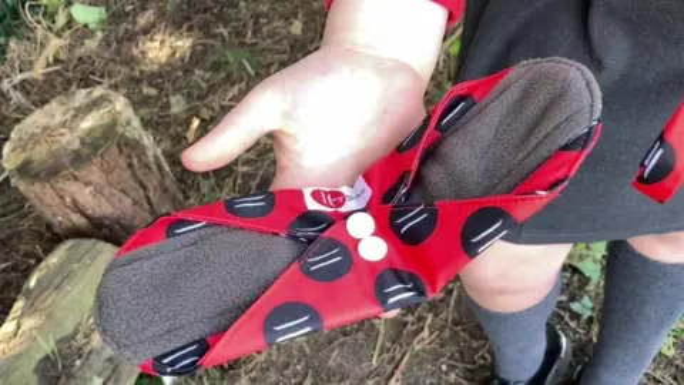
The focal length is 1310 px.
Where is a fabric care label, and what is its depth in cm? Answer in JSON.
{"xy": [338, 197], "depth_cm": 58.4}
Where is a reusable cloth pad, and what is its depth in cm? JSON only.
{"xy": [254, 260], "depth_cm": 54.9}
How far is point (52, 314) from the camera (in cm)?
82.3
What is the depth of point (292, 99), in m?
0.611
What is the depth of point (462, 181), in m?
0.560
